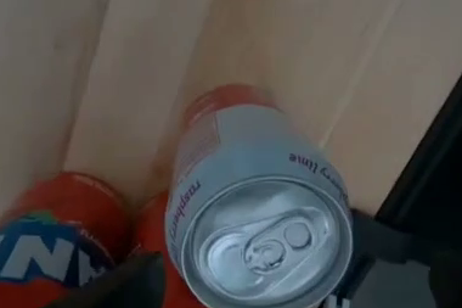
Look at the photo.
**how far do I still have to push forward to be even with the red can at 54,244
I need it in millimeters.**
Roughly 51 millimeters.

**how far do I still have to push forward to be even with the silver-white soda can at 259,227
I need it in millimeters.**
Roughly 14 millimeters.

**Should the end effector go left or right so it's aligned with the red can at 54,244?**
Going by the photo, left.

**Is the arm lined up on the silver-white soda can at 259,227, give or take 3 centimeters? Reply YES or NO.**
YES

